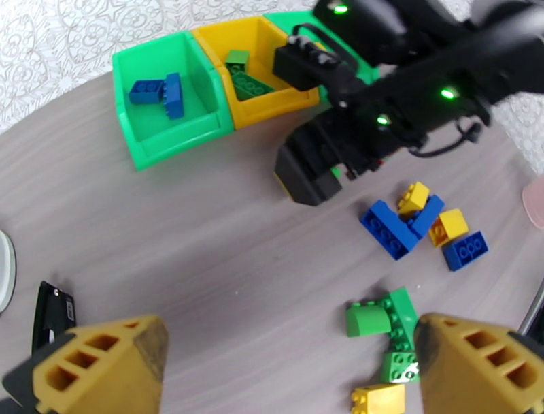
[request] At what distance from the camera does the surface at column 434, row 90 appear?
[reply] The surface at column 434, row 90 sits 150 mm from the camera.
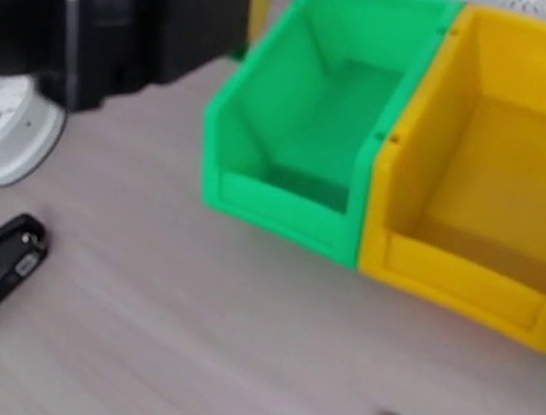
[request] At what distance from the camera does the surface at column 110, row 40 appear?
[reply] The surface at column 110, row 40 sits 134 mm from the camera.
